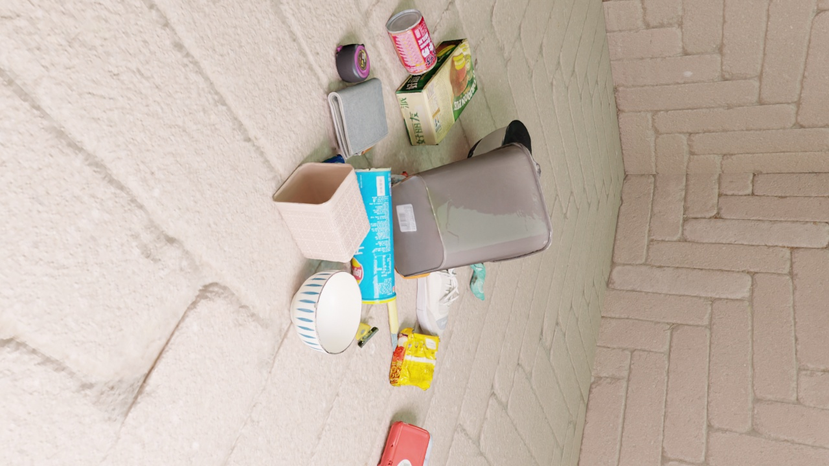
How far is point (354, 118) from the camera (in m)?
0.91
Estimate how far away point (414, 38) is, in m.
1.01
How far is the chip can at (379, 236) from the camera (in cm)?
93.9
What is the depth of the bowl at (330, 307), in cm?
83.1
